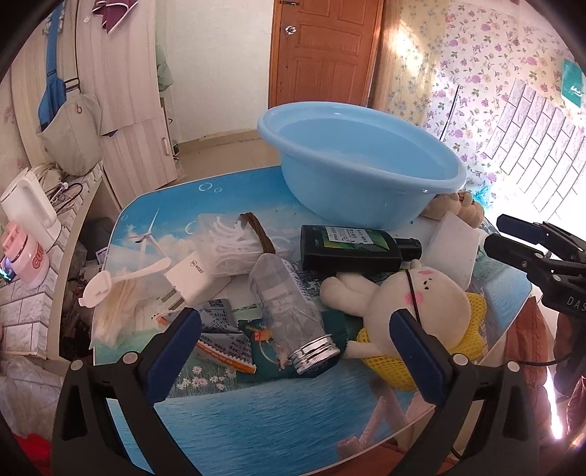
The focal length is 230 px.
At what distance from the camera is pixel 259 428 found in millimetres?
116

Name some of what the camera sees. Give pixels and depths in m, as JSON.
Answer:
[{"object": "light blue basin", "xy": [341, 200], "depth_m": 0.207}, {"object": "picture-printed table", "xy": [256, 399], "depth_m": 0.131}, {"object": "silver cap", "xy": [314, 354], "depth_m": 0.121}, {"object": "black bottle", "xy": [350, 247], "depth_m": 0.189}, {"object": "small white fan", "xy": [110, 286], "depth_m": 0.133}, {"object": "white plush bunny", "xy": [418, 300], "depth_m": 0.126}]

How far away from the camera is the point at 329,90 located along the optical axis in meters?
1.481

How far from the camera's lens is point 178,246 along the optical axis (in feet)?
0.723

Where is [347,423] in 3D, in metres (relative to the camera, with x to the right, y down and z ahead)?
(0.038, 0.127, 0.121)

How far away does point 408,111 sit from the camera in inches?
54.02

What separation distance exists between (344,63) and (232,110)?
0.960 m

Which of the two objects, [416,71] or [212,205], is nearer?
[212,205]

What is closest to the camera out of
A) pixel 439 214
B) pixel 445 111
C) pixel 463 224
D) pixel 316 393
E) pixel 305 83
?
pixel 316 393

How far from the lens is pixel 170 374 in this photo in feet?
0.224

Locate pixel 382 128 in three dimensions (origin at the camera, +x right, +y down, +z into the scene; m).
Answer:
(0.145, -0.191, 0.314)

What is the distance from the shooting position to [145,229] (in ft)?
0.773

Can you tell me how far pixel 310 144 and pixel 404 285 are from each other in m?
0.258

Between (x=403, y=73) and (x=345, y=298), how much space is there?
6.349ft

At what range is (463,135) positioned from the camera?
3.362ft

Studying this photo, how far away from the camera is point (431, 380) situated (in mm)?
60

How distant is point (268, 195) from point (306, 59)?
5.245 feet

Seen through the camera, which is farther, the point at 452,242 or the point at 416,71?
the point at 416,71
